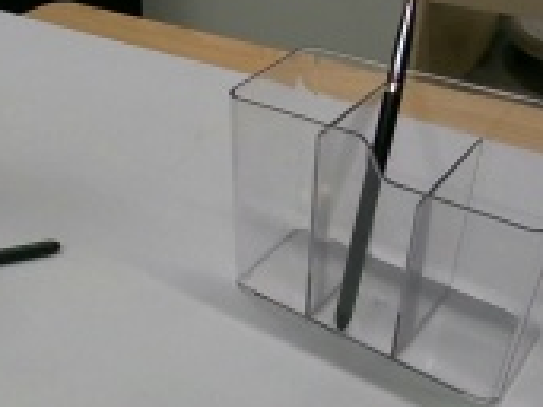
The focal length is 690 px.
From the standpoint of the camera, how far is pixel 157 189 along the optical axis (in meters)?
0.403

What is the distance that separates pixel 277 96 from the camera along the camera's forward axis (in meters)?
0.301

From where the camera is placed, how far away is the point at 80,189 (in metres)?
0.402

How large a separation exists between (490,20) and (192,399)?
75.81 inches

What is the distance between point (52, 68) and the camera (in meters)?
0.550

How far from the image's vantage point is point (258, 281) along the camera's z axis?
1.057 feet

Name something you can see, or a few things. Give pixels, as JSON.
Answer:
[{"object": "clear holder", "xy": [420, 224]}]

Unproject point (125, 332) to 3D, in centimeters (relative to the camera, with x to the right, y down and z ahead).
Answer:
(-6.6, 5.8, 30.4)

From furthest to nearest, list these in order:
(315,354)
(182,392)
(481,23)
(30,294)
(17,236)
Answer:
(481,23)
(17,236)
(30,294)
(315,354)
(182,392)

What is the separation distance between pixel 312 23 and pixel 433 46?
0.930 ft

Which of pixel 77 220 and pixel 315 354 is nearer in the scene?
pixel 315 354

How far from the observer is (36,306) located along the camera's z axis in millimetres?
316

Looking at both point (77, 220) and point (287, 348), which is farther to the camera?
point (77, 220)

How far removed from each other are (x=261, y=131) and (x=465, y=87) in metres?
0.080

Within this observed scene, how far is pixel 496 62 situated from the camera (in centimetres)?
203.5

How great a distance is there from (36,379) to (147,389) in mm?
48

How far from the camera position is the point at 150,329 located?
0.306m

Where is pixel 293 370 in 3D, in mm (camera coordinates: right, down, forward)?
(8, 70, 289)
